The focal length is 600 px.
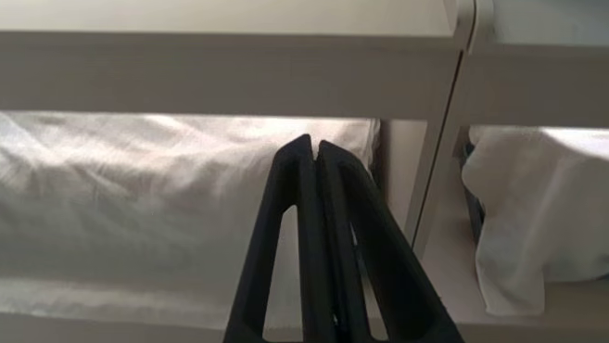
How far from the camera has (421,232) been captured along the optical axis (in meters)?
0.74

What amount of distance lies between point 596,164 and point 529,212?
0.379ft

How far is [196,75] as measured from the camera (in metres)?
0.56

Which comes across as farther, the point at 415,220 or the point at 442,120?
the point at 415,220

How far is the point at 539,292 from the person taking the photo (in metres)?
0.92

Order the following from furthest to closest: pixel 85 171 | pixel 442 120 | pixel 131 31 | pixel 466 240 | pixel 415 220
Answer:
pixel 466 240 → pixel 85 171 → pixel 415 220 → pixel 442 120 → pixel 131 31

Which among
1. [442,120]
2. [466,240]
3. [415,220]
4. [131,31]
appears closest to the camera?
[131,31]

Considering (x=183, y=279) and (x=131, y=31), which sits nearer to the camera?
(x=131, y=31)

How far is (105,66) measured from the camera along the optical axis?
554 millimetres

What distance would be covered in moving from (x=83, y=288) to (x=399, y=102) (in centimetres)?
59.1

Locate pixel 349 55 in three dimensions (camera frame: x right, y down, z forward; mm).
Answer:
(39, -103, 546)

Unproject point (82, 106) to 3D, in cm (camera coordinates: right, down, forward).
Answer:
(-22.2, -6.5, 59.0)

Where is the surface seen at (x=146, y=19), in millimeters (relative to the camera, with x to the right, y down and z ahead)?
(-144, -137, 542)

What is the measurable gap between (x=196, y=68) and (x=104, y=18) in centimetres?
9.5

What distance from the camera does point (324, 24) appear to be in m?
0.54

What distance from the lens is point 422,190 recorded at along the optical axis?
2.292ft

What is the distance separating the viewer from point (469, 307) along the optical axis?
3.047ft

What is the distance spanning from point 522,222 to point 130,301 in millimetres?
592

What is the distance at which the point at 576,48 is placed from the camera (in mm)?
532

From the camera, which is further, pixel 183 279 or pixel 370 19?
pixel 183 279

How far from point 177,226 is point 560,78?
1.798 feet

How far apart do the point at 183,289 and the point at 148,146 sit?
22.5 cm

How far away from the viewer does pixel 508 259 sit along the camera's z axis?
0.92 m
